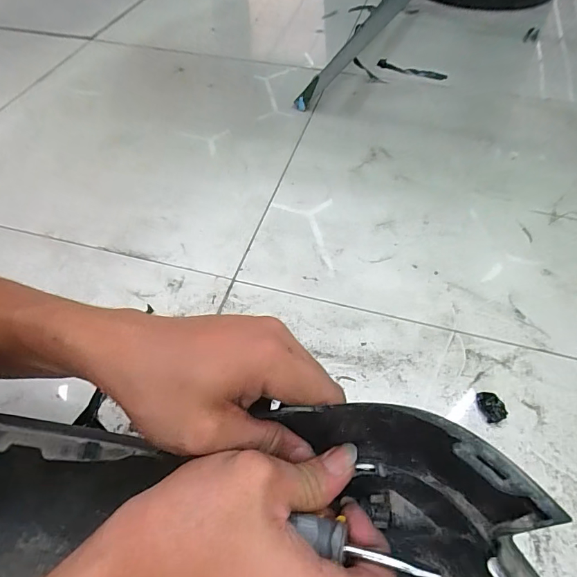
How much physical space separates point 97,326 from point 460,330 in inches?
16.71

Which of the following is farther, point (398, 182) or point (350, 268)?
point (398, 182)

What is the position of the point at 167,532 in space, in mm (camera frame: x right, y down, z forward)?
(-50, 100, 169)

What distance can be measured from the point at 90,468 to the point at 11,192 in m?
0.541

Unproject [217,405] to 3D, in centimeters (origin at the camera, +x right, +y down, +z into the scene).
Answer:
(-3.5, 5.7, 20.1)

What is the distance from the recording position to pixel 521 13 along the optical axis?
1042mm

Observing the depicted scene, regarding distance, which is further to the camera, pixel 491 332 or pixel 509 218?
pixel 509 218

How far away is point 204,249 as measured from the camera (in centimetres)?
59.3

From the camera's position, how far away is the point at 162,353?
0.205m

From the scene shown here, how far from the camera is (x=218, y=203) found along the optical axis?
648 mm

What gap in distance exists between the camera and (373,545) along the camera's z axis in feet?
0.679

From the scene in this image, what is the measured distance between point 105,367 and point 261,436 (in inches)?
3.46

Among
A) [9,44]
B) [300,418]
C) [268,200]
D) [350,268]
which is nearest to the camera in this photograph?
[300,418]

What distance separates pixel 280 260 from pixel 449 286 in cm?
22.9

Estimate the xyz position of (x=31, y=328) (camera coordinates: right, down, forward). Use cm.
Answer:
(-14.1, 2.2, 22.7)

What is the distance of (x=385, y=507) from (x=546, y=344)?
1.238ft

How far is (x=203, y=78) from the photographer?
876 millimetres

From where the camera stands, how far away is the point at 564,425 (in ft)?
1.423

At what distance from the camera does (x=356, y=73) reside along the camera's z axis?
853 mm

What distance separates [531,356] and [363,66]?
2.162 ft

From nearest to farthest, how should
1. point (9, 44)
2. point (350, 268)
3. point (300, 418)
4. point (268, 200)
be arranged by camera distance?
1. point (300, 418)
2. point (350, 268)
3. point (268, 200)
4. point (9, 44)

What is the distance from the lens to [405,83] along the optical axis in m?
0.835
